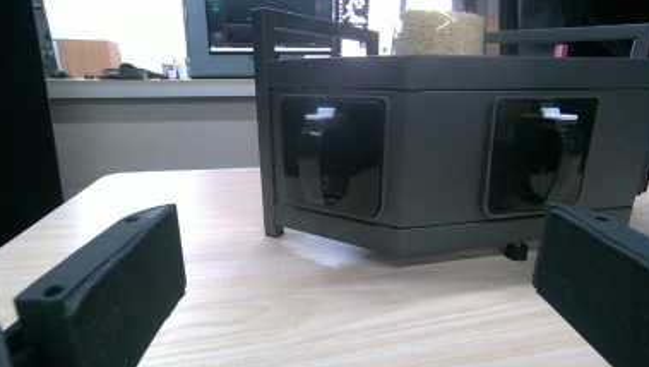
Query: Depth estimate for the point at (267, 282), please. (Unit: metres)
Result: Its depth is about 0.255 metres.
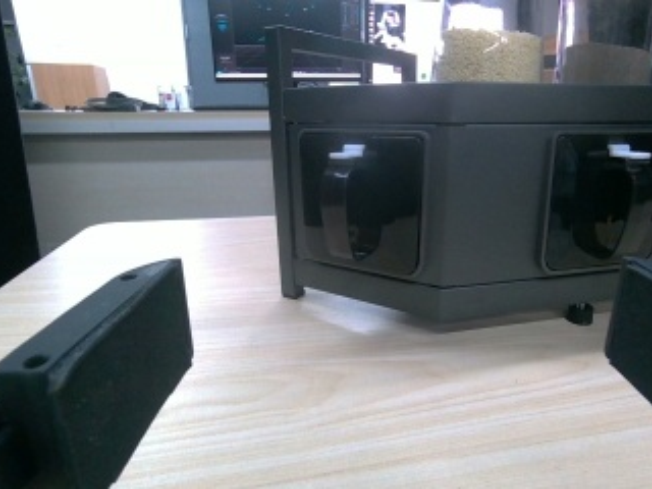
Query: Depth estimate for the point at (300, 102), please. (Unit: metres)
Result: Its depth is about 0.273 metres.
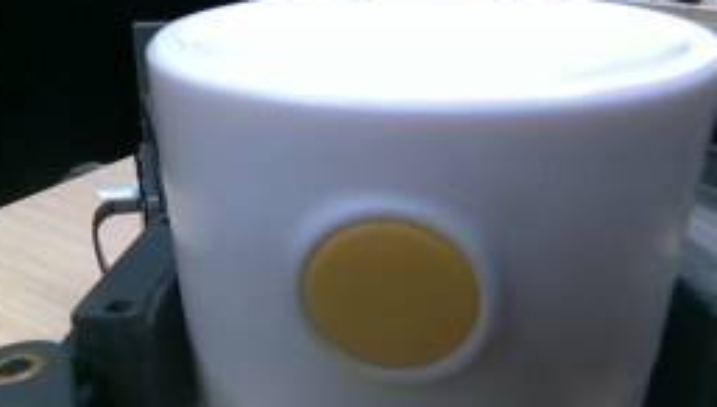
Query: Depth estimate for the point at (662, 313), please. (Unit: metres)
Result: Its depth is about 0.073 metres.
